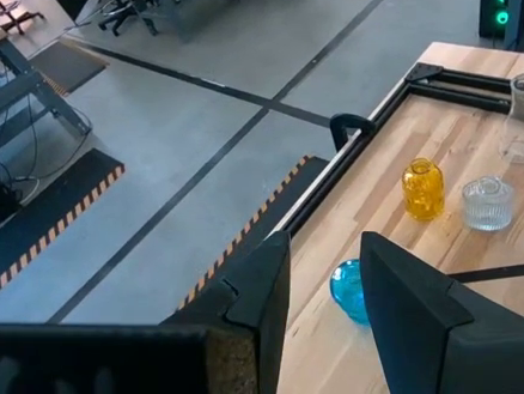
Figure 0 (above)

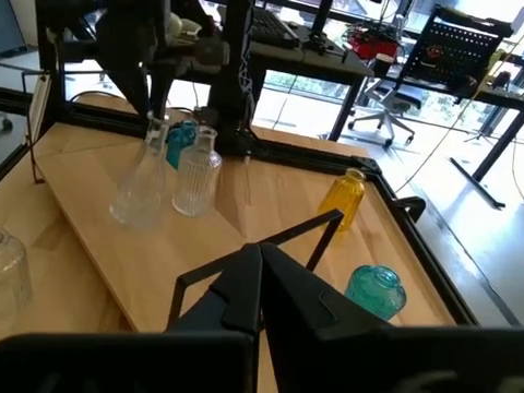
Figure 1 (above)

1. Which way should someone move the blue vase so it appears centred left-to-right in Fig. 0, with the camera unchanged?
left
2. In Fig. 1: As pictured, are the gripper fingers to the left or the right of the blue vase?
left
